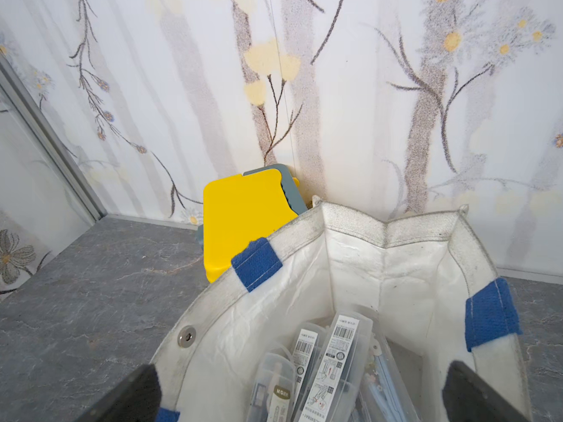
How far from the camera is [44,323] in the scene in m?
0.559

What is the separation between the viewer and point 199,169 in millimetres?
628

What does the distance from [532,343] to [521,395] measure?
1.032ft

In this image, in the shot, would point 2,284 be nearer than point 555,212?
No

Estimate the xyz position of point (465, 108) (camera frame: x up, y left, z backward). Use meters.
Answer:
(0.132, -0.256, -0.387)

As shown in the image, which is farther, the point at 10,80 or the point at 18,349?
the point at 10,80

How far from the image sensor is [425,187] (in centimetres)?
47.2

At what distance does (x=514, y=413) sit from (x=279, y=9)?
0.462m

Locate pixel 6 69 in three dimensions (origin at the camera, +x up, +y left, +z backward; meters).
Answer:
(0.271, 0.567, -0.630)

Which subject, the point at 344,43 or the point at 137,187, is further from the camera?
the point at 137,187

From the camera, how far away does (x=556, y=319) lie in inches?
14.87

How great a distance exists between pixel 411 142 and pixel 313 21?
218 mm

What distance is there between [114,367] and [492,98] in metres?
0.664

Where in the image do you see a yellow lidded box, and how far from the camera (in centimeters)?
(243, 219), 43.3 centimeters

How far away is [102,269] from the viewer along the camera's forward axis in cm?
65.0

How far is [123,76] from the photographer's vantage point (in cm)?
55.7

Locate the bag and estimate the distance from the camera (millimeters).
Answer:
[390,255], 259 millimeters

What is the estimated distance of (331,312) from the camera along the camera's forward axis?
343 millimetres

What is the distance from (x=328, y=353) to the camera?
0.284 metres
